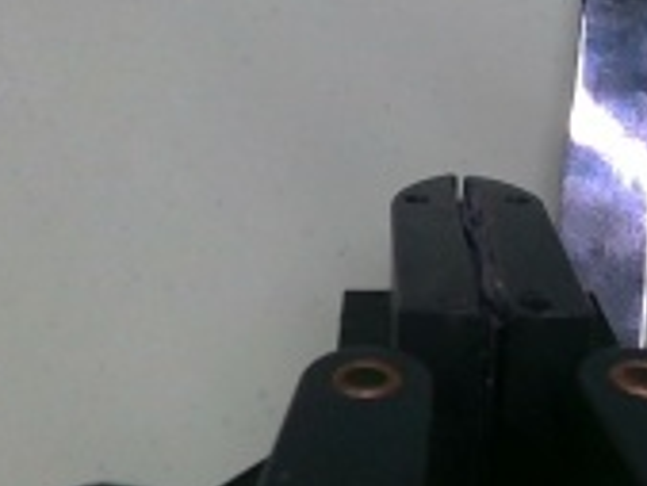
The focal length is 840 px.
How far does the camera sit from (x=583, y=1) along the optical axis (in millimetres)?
132

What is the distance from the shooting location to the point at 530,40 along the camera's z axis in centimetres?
13.3

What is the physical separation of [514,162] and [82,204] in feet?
0.23

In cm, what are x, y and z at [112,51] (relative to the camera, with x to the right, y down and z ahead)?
(-3.8, -3.5, 15.3)

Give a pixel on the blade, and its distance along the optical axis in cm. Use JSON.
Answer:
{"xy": [629, 82], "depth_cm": 12.4}

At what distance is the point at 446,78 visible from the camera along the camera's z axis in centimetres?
13.4

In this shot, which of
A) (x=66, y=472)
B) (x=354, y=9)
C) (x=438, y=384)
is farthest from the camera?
(x=354, y=9)

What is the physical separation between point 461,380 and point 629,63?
7.3cm

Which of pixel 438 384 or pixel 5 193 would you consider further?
pixel 5 193

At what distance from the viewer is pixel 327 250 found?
12.7 centimetres

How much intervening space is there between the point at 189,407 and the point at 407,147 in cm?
5.1

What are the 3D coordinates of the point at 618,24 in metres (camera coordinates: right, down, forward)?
(0.048, -0.035, 0.129)

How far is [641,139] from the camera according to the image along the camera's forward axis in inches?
4.73

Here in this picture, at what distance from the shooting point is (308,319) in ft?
0.40

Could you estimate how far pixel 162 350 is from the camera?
127 millimetres

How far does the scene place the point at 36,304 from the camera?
0.14 meters
